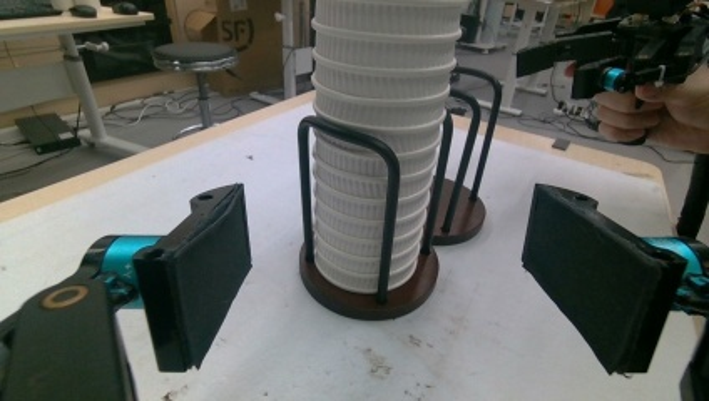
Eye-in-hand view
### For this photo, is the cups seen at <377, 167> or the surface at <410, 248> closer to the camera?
the cups seen at <377, 167>

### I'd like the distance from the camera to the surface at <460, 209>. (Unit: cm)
34.3 cm

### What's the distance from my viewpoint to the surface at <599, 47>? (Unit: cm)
32.9 cm

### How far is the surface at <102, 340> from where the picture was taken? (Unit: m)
0.050 m

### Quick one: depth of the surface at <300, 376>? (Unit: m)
0.208 m

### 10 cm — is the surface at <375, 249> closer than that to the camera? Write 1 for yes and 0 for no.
0

